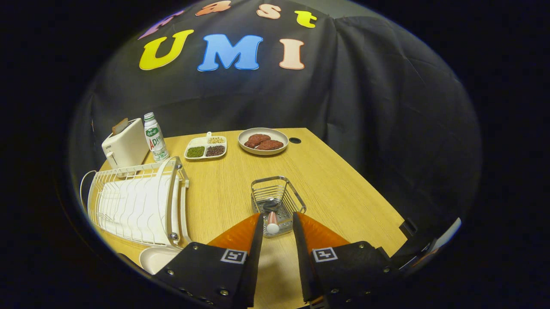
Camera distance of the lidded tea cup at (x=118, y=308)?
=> I don't see the lidded tea cup anywhere in the frame.
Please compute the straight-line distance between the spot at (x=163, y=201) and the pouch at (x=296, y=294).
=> This photo doesn't show any pouch.
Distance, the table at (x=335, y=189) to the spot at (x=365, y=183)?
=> Just about 12.6 cm.
